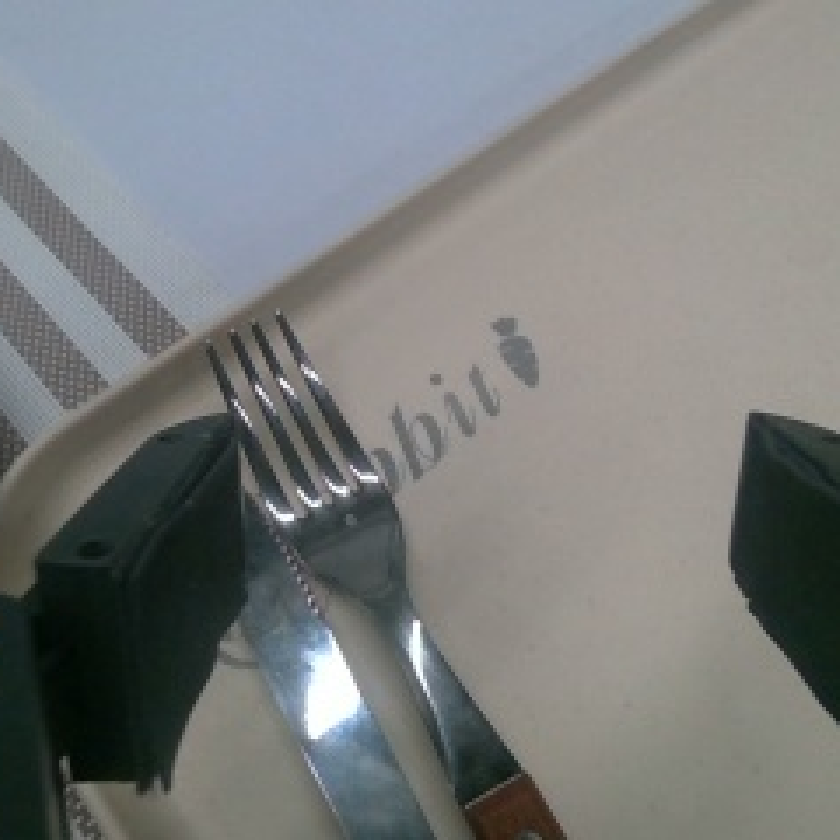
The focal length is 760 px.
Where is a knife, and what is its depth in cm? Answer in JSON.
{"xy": [302, 663], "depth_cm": 14.9}
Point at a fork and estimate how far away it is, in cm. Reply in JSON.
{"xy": [334, 516], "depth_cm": 16.5}
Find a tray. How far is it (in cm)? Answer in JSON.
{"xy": [813, 229], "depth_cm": 20.6}
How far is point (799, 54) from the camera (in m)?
0.238
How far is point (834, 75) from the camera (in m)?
0.234
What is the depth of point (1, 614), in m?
0.067
